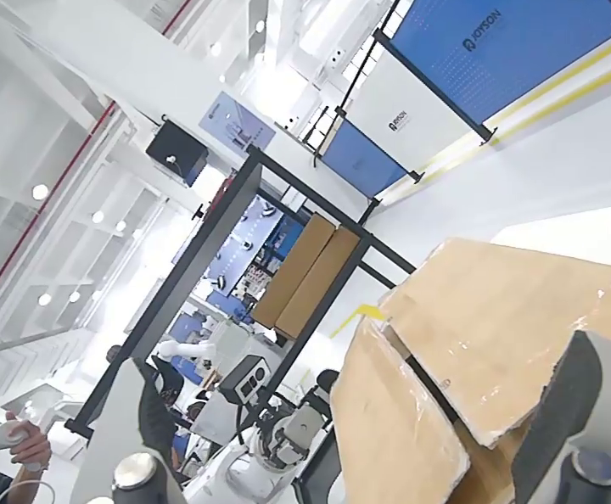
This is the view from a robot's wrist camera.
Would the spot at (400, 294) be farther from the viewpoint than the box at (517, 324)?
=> Yes.
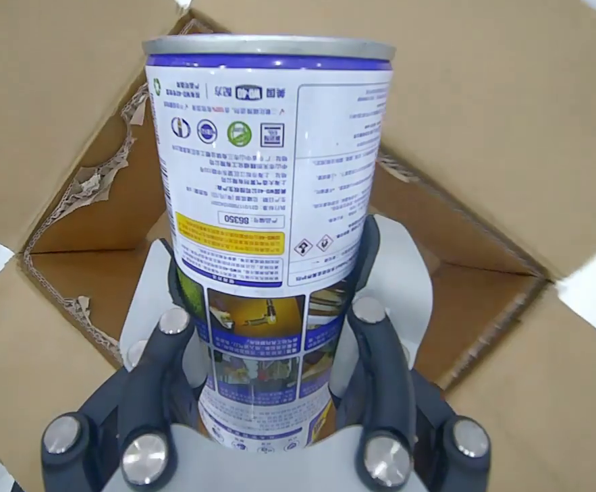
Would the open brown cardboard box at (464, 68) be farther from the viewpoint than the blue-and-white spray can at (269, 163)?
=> Yes.
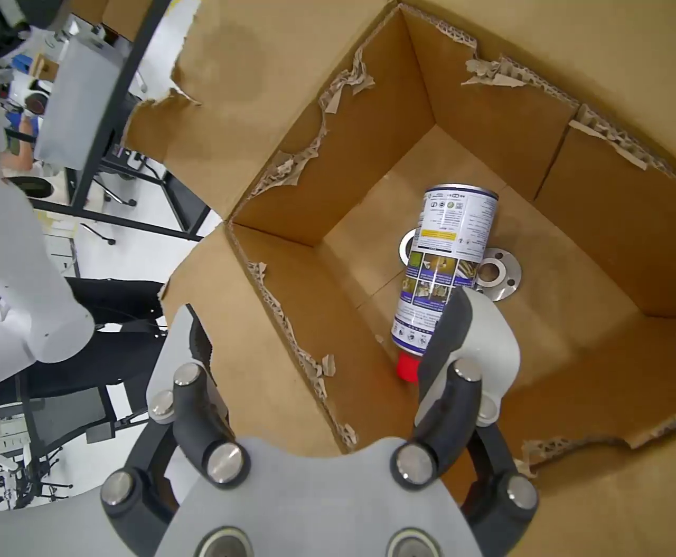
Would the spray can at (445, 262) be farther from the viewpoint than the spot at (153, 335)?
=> No.
